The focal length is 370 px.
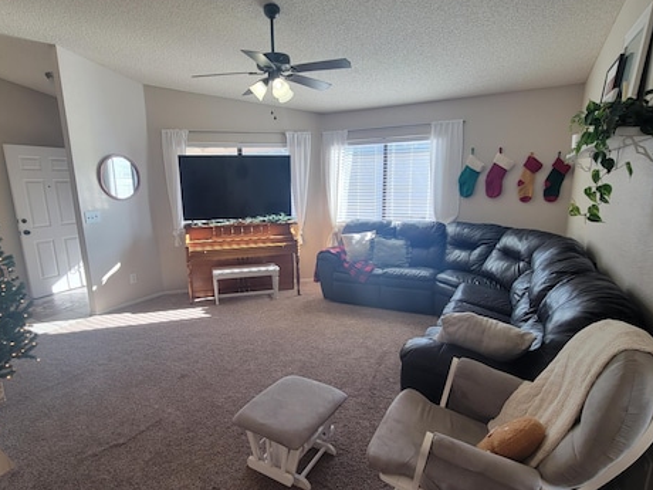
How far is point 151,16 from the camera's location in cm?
269

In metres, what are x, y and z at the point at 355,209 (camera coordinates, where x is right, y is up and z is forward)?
(0.39, 0.47, 5.36)

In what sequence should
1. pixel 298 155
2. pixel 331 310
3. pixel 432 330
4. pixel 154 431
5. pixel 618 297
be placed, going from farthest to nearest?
pixel 298 155 → pixel 331 310 → pixel 432 330 → pixel 154 431 → pixel 618 297

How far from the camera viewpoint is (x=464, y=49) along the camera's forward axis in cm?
316

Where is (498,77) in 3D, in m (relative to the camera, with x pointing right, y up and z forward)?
(1.66, 1.61, 3.90)

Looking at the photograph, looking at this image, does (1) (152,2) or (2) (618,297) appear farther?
(1) (152,2)

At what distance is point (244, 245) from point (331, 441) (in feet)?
9.68

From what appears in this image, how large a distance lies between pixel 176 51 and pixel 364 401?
10.7ft

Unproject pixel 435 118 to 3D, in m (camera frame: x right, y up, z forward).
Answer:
(1.31, 1.52, 4.82)

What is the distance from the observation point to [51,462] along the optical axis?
5.78 ft

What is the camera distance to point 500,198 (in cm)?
460

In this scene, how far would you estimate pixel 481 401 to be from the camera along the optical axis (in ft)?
5.28

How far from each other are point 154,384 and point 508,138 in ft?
14.5

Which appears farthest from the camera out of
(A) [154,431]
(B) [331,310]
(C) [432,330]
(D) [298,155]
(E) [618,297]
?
(D) [298,155]

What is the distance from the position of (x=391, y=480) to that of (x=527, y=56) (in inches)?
137

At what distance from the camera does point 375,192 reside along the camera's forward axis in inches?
206

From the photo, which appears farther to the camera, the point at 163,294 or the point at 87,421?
the point at 163,294

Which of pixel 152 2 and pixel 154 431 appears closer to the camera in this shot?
pixel 154 431

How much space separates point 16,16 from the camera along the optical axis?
2771 mm

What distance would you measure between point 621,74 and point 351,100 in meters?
2.85

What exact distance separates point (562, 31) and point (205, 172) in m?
3.55

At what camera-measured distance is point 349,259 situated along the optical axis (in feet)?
14.6

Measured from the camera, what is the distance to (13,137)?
4325mm
